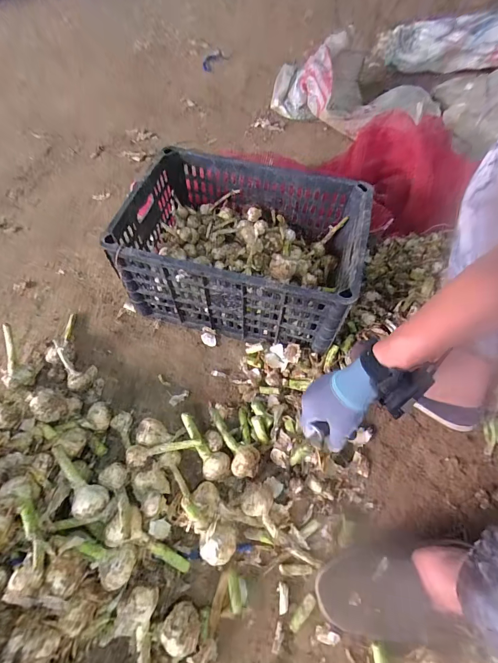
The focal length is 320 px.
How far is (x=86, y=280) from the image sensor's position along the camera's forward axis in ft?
2.596

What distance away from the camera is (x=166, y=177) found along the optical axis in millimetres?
677

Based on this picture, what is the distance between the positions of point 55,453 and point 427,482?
63.1 centimetres

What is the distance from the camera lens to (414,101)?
4.150 ft

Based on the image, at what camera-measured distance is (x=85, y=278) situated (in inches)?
31.27

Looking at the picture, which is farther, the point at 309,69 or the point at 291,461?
the point at 309,69

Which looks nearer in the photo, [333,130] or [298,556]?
[298,556]

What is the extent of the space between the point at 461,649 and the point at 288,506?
28.2 centimetres

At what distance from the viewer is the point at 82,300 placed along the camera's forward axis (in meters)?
0.749

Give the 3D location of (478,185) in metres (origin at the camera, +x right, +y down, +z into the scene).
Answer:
(0.270, -0.173, 0.377)

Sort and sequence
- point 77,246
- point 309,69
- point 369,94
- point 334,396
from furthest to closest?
point 369,94 > point 309,69 > point 77,246 > point 334,396

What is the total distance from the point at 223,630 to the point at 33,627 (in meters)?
0.247

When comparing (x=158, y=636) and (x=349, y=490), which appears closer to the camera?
(x=158, y=636)

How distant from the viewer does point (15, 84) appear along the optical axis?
133.6 centimetres

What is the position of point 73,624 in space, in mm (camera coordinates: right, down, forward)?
(-234, 391, 426)

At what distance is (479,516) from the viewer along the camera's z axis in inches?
20.75

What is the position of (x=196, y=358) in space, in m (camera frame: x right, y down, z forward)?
(-0.113, 0.058, 0.684)

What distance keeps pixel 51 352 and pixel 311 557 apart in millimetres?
597

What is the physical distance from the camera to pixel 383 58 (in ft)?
5.109

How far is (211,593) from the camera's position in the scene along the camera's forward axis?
1.597 feet

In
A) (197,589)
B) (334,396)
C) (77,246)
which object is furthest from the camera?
(77,246)

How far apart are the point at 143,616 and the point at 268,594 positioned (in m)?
0.181

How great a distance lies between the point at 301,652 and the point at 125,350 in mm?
591
